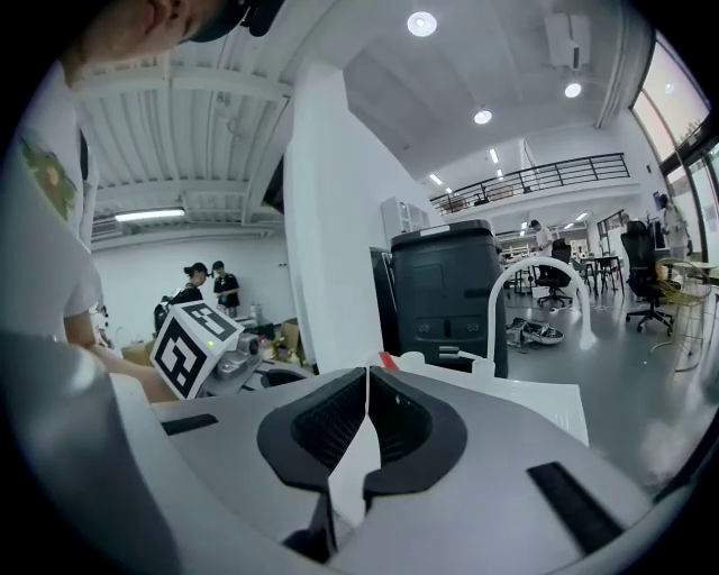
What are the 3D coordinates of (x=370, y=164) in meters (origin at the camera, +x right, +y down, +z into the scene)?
(0.056, -1.729, 2.103)

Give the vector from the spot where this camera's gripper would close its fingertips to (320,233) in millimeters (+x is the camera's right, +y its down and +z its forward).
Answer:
(-149, -236, 451)

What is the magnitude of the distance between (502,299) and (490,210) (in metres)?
5.09

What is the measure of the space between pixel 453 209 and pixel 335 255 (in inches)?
232.98

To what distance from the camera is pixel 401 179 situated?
2625 millimetres

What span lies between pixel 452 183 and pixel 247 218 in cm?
599.9

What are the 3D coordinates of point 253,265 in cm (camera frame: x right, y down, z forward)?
(-248.7, -45.7, 332.4)

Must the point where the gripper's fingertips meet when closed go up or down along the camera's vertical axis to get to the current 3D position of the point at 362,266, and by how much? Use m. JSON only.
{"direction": "up", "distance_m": 0.132}

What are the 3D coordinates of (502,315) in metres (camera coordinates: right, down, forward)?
(0.624, 0.132, 0.648)

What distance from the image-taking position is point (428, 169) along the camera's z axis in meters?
4.51

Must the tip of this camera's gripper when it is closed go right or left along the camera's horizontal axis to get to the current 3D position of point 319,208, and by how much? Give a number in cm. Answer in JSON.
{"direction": "left", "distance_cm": 15.7}

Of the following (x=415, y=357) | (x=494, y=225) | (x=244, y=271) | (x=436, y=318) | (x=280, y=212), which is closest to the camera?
(x=415, y=357)

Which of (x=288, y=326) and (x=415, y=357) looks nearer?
(x=415, y=357)

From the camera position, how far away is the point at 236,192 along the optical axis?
6.429ft

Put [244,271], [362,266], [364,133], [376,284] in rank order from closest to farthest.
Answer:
[362,266], [376,284], [364,133], [244,271]

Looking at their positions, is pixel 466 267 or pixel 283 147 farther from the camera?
pixel 283 147

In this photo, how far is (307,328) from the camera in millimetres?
1424

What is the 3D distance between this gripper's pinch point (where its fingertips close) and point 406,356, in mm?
464

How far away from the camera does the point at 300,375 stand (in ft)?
0.61

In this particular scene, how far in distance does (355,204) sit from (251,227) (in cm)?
356.2

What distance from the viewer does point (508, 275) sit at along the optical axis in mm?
272

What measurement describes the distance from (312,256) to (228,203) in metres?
3.23

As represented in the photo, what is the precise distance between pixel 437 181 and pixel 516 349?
5.72m

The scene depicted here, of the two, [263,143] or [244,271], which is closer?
[263,143]

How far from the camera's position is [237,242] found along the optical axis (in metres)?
3.14

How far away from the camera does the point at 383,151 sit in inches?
93.31

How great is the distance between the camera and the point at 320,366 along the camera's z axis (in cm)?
68.7
